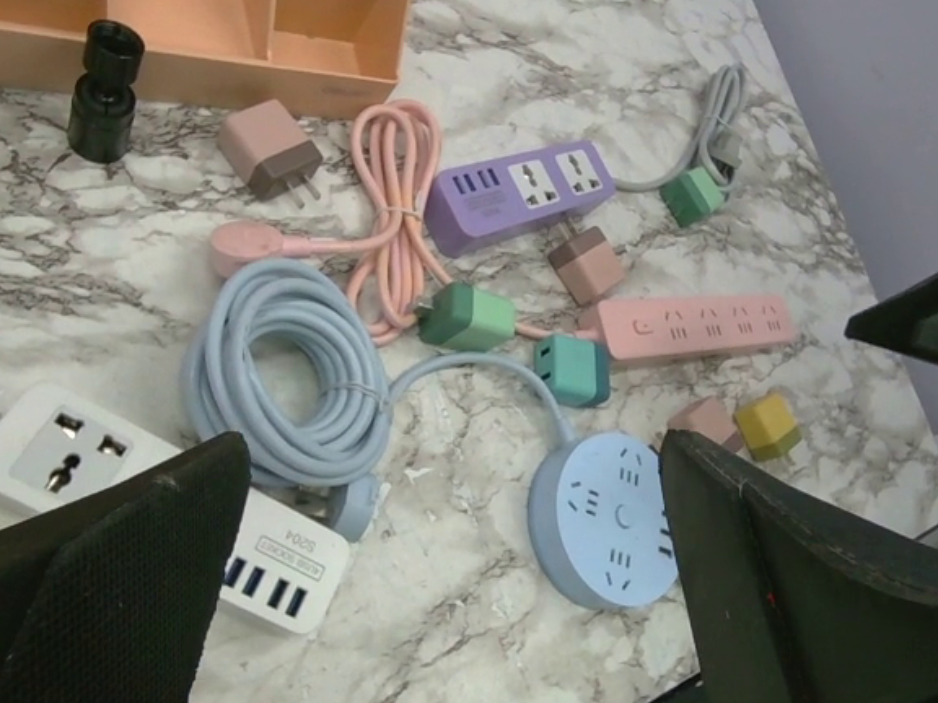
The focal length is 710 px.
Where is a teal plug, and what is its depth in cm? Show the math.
Position in the image: (570, 357)
Endpoints: (536, 371), (609, 371)
Size in pixels = 609 - 536 = 73 px
Actual size ≈ 5.0 cm
Distance from the camera = focal length · actual size / size in pixels = 710 · 5.0 / 73 = 48.6 cm
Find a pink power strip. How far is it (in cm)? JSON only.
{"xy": [666, 327], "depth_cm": 52.3}
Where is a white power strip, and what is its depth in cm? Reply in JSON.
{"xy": [62, 446], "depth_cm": 28.7}
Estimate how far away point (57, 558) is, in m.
0.082
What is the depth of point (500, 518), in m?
0.426
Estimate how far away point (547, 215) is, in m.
0.490
